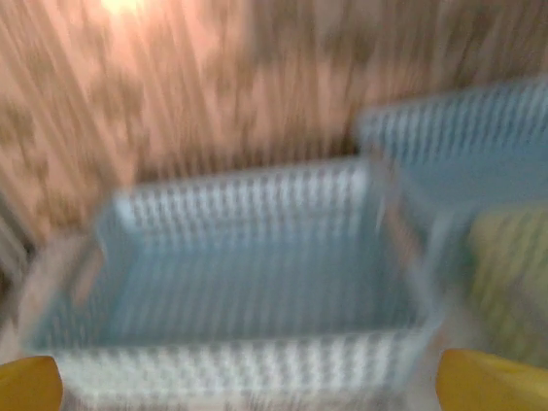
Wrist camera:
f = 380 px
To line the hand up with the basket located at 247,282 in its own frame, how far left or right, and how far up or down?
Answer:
right 0.004 meters, down 0.149 meters
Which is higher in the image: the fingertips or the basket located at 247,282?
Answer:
the basket located at 247,282
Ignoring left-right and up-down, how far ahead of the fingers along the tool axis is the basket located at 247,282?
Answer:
approximately 0.268 meters
